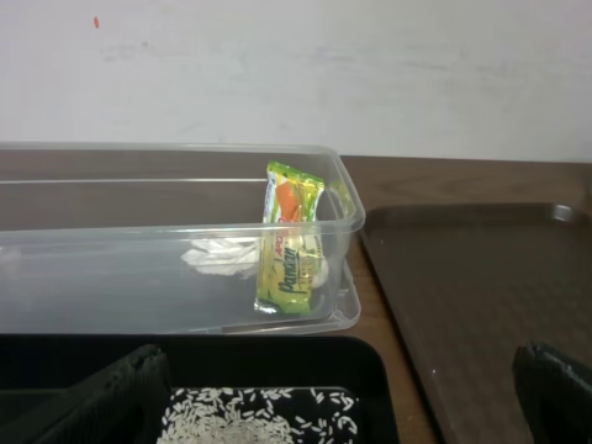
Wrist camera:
- fingertip centering move for the black tray @ (6,370): 20 centimetres to the left and 11 centimetres down
